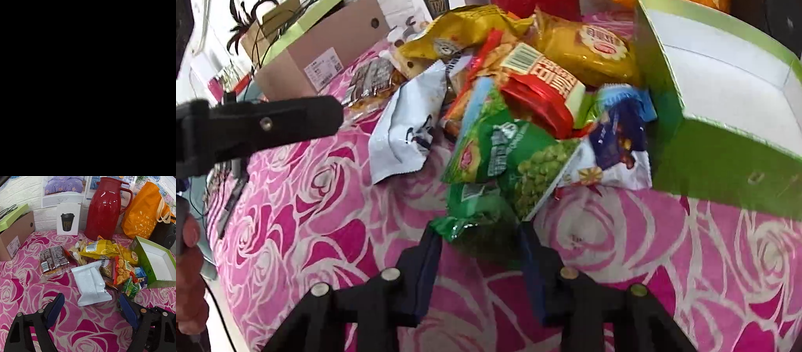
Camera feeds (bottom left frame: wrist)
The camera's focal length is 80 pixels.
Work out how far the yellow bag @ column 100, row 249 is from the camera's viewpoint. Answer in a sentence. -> The yellow bag @ column 100, row 249 is at a depth of 190 mm.
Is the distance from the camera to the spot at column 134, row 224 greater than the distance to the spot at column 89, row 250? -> Yes.
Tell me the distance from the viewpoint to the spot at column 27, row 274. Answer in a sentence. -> The picture puts the spot at column 27, row 274 at a depth of 197 mm.
